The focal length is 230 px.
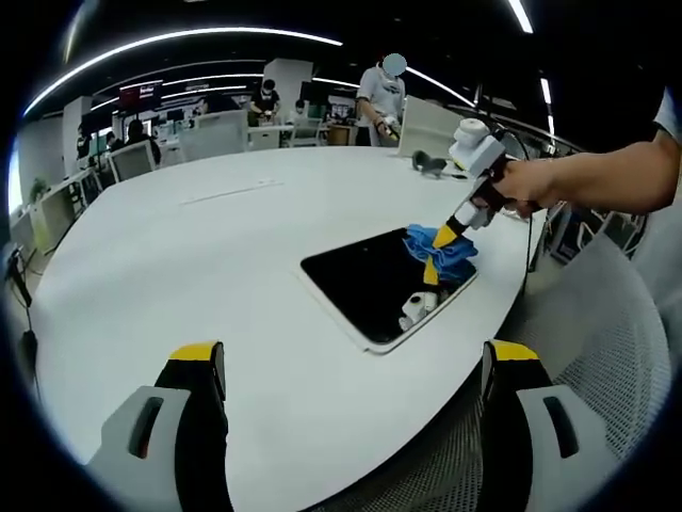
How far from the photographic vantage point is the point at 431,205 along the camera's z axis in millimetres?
590

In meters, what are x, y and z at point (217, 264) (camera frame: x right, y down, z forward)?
(-0.198, 0.018, 0.298)

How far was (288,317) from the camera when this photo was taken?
0.779 ft

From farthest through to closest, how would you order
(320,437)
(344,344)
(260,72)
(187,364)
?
(260,72)
(344,344)
(320,437)
(187,364)

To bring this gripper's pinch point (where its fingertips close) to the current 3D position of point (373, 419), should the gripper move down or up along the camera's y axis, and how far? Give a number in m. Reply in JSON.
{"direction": "down", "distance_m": 0.090}

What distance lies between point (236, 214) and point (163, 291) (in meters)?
0.247

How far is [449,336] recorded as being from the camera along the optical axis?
0.229m

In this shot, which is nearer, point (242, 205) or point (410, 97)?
point (242, 205)

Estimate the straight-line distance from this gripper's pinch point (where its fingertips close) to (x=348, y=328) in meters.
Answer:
0.112

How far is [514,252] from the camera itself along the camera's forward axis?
0.418 metres

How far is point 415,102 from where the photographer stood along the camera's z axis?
1054 millimetres

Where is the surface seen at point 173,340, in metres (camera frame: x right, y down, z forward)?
(-0.196, 0.099, 0.180)

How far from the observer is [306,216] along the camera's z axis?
0.458 meters

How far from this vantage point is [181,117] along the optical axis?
3.060 m

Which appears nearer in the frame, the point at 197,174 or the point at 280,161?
the point at 197,174

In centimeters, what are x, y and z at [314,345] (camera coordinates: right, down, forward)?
(-3.5, 9.3, 21.2)

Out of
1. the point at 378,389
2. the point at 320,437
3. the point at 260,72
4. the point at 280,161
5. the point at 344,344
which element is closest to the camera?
the point at 320,437

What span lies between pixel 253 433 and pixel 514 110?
5.658m

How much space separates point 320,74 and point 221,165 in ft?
17.046

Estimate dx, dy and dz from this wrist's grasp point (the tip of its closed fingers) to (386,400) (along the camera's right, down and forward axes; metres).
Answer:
(0.035, 0.080, 0.042)

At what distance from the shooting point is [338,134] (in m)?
3.671

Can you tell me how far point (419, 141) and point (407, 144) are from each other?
10.9 cm

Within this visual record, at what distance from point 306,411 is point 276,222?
0.348 metres

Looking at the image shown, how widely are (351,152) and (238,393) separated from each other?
1270mm

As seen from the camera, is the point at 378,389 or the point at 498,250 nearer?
the point at 378,389

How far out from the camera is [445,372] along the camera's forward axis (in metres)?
0.190

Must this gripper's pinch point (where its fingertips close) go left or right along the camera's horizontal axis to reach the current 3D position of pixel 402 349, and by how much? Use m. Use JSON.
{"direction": "right", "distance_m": 0.057}
